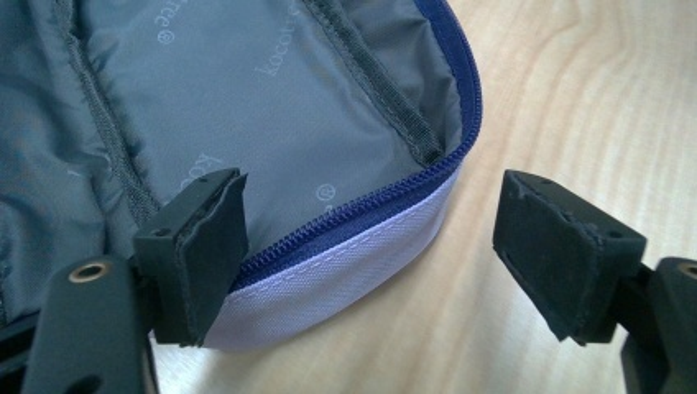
Which is farther from the spot the photo was taken from, the point at (x=615, y=271) or the point at (x=664, y=56)? The point at (x=664, y=56)
Which is farther from the spot the photo was taken from, the point at (x=487, y=58) or the point at (x=27, y=197)? The point at (x=487, y=58)
Which is farther from the spot the photo was taken from, the point at (x=413, y=36) or the point at (x=122, y=189)? The point at (x=413, y=36)
